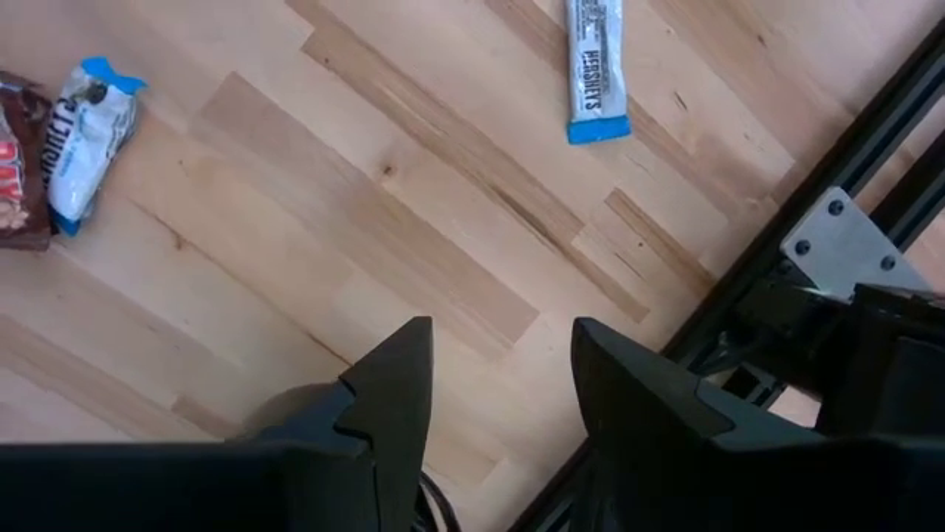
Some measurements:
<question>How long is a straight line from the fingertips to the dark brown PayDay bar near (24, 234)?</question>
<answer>25.9 centimetres</answer>
